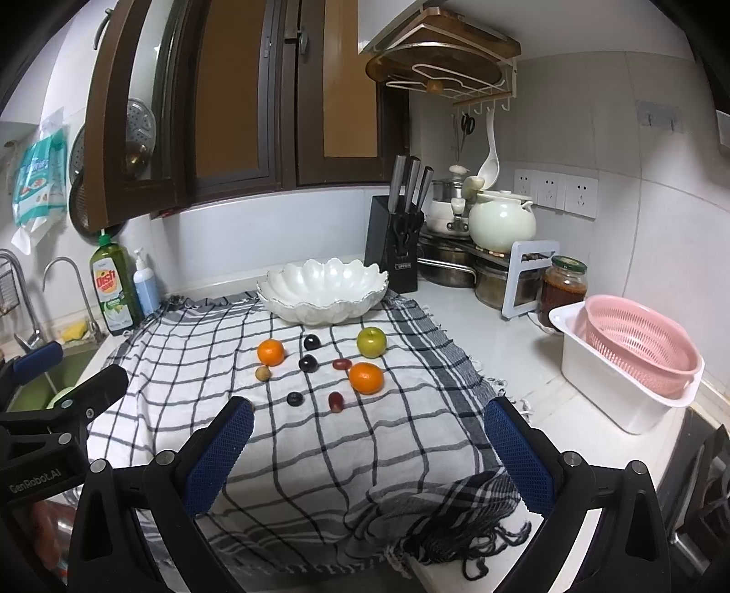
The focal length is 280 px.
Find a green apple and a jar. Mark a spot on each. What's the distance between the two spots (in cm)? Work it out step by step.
Green apple: at (371, 341), depth ≈ 42.7 cm
Jar: at (561, 288), depth ≈ 45.7 cm
Offset across the image ≈ 38.5 cm
Depth offset = 45.7 - 42.7 = 3.0 cm
Straight-line distance = sqrt(offset across the image^2 + depth offset^2) = sqrt(38.5^2 + 3.0^2) = 38.6 cm
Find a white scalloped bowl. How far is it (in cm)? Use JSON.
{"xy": [322, 290], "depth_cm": 68.0}
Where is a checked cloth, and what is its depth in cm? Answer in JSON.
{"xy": [319, 447], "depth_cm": 28.7}
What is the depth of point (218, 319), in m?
0.570
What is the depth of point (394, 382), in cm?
38.9
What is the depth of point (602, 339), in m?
0.286
